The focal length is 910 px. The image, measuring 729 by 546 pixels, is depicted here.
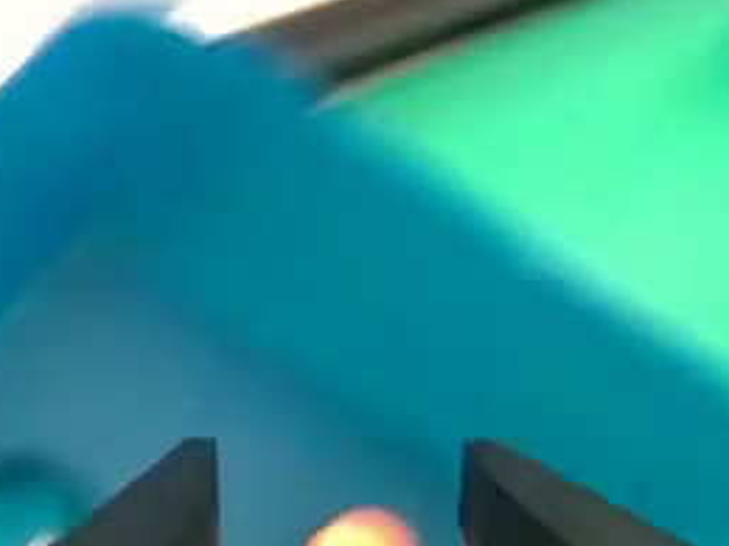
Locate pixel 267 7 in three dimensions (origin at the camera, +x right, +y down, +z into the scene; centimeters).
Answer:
(-2.6, -7.0, 24.3)

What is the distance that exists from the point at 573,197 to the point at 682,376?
112mm

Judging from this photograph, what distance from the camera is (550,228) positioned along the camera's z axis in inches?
10.56

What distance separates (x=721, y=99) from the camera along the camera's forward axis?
32.4 cm

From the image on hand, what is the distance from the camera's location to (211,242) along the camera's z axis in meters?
0.197

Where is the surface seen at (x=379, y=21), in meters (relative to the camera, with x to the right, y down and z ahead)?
(0.003, -0.069, 0.256)

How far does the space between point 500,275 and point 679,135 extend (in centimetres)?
16.0

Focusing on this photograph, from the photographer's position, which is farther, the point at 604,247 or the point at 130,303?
the point at 604,247

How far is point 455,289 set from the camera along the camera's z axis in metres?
0.180

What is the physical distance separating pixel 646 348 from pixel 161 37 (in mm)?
105

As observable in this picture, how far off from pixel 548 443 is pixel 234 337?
0.074 meters

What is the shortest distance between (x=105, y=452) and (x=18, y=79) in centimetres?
8.3

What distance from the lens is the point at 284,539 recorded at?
194 millimetres

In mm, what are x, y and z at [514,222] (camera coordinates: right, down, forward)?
(41, -14, 264)

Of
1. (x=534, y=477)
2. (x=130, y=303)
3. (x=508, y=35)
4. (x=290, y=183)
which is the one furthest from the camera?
(x=508, y=35)

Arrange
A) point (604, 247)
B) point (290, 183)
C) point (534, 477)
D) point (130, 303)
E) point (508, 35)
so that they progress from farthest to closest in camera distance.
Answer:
1. point (508, 35)
2. point (604, 247)
3. point (130, 303)
4. point (290, 183)
5. point (534, 477)

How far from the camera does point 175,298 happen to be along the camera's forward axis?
211 mm

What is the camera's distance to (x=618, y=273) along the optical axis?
0.887 ft

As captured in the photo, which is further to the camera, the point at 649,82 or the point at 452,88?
the point at 649,82

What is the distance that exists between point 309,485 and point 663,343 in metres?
0.081

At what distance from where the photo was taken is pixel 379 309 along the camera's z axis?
0.192 metres

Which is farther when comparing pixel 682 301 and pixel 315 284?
pixel 682 301

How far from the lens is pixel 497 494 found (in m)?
0.093
